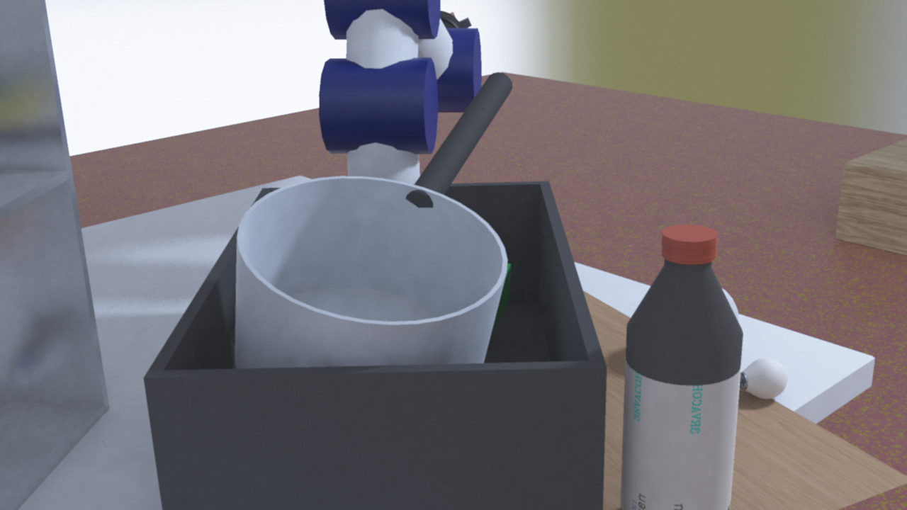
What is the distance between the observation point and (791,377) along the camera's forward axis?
82.0cm

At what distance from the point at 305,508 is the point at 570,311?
0.703 feet

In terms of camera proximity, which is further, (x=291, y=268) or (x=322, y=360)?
(x=291, y=268)

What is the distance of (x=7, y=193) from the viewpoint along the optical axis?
2.210 ft

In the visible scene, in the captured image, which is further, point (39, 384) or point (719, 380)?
point (39, 384)

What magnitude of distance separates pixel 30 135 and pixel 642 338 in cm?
44.7

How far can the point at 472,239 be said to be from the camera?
0.703 m

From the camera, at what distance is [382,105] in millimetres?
937

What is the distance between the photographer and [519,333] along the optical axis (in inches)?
35.60

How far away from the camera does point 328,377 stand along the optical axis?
1.897 feet

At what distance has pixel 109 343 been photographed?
0.913 meters

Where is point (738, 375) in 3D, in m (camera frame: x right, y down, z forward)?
(0.160, 0.068, 0.579)

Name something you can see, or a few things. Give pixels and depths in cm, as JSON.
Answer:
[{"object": "bottle", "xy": [682, 383], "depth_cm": 56.4}]

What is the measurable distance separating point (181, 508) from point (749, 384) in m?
0.421

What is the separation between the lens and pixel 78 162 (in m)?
5.067

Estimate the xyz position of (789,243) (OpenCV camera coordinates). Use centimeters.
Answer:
(120.5, -4.2, 370.1)

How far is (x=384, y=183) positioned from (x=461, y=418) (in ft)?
0.662

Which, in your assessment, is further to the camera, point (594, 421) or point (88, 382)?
point (88, 382)
